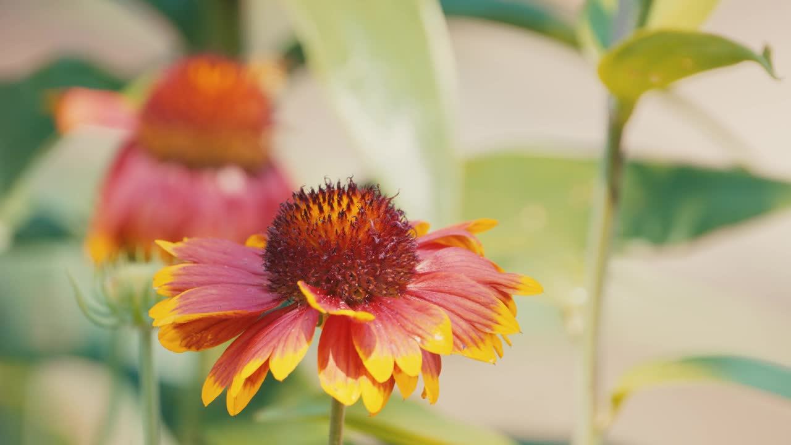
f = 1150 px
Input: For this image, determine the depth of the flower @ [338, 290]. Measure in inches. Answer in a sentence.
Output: In this image, the depth of the flower @ [338, 290] is roughly 7.7 inches.
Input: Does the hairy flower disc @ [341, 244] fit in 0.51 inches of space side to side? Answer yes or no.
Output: no
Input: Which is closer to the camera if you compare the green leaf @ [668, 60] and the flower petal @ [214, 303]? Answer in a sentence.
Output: Of the green leaf @ [668, 60] and the flower petal @ [214, 303], the camera is closer to the flower petal.
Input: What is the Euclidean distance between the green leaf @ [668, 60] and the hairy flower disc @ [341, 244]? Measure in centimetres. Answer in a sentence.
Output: The 3D distance between the green leaf @ [668, 60] and the hairy flower disc @ [341, 244] comes to 8.9 centimetres.
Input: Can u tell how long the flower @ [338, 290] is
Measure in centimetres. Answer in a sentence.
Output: Measured end to end, the flower @ [338, 290] is approximately 6.5 centimetres.
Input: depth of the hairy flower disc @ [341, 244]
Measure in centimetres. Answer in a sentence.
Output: The distance from the camera to the hairy flower disc @ [341, 244] is 20.2 centimetres.
